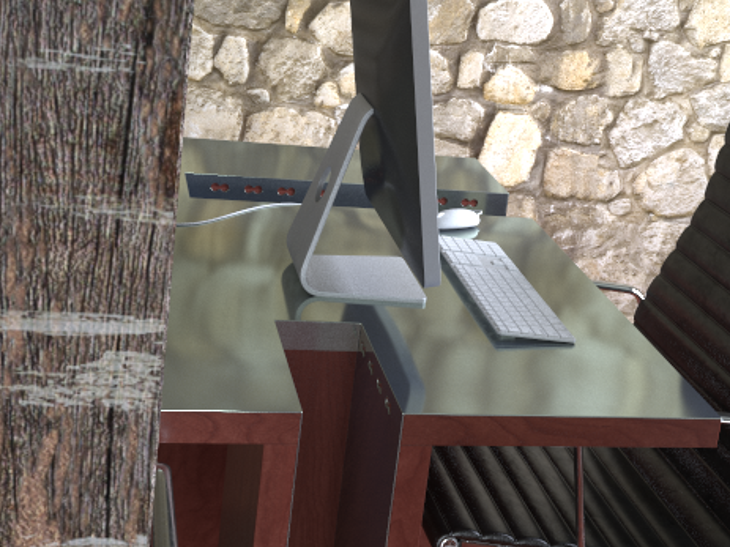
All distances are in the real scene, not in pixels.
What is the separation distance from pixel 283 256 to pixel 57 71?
1490mm

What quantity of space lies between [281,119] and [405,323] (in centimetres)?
180

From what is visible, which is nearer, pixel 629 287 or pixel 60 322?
pixel 60 322

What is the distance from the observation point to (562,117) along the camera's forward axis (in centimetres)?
383

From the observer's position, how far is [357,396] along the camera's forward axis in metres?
1.96

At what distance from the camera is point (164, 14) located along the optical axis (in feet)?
2.35

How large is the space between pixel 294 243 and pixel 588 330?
0.46 meters

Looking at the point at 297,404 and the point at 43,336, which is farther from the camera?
the point at 297,404

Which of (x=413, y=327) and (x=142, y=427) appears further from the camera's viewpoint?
(x=413, y=327)

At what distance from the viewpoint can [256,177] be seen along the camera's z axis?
2629 millimetres

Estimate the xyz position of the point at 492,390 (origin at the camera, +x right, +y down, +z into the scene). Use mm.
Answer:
(164, 149, 1783)

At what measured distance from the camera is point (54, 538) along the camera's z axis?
31.6 inches

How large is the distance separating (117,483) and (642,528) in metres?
1.44

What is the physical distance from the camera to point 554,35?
3.75 m

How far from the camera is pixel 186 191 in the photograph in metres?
2.49

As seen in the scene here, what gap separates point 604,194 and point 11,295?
10.9ft

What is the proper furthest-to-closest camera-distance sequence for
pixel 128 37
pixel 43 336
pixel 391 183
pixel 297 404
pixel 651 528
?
pixel 651 528 → pixel 391 183 → pixel 297 404 → pixel 43 336 → pixel 128 37

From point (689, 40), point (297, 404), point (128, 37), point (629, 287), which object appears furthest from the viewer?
point (689, 40)

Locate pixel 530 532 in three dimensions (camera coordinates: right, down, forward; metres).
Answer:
(0.24, 0.37, 1.99)

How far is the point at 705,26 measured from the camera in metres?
3.81

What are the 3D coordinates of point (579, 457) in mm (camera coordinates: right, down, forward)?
(294, 253, 1908)

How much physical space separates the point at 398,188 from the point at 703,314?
631 mm

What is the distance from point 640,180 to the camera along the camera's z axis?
3.94 metres
